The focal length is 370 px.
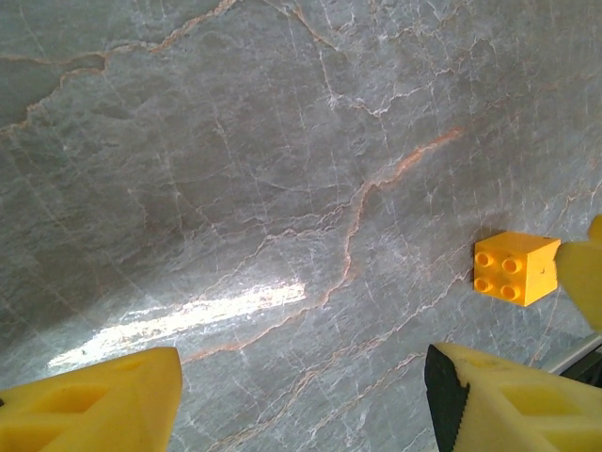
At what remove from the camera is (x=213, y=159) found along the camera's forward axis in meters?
0.128

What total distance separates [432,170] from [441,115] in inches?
1.13

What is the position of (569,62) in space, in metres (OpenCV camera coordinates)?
(0.190, -0.114, 0.255)

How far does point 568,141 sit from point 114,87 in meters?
0.305

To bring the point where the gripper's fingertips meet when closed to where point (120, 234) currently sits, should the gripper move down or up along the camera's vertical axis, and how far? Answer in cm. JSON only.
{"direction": "up", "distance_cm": 3.2}

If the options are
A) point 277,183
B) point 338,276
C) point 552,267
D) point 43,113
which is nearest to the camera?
point 43,113

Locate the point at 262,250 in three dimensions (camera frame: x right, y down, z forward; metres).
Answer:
(-0.013, 0.009, 0.144)

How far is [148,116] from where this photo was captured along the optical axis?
0.114 metres

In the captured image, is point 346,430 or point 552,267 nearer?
point 346,430

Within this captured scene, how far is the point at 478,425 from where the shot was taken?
0.217 ft

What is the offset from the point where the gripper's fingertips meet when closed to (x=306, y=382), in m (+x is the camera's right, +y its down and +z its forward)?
(0.003, 0.036, 0.073)

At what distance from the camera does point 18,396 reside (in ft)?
0.222

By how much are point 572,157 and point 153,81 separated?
12.02 inches

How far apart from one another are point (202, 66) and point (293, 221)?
0.065 m

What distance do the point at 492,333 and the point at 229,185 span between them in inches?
8.59

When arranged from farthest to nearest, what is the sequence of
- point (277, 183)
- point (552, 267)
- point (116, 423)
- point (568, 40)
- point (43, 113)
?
point (568, 40) > point (552, 267) > point (277, 183) > point (43, 113) > point (116, 423)

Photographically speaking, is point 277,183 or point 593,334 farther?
point 593,334

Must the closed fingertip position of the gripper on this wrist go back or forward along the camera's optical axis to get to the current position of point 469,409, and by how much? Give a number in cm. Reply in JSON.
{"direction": "back", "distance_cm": 2.4}

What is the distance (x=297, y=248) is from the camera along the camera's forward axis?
15.3 centimetres

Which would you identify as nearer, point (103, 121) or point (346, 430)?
point (103, 121)

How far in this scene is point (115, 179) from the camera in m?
0.112

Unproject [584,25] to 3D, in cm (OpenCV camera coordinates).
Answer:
(20.3, -14.1, 25.9)

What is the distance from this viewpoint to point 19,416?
0.202 feet

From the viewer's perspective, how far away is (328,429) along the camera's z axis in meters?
0.179

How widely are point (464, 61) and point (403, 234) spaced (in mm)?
97

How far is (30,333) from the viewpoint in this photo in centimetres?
10.6

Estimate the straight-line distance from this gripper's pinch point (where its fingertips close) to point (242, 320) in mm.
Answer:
55
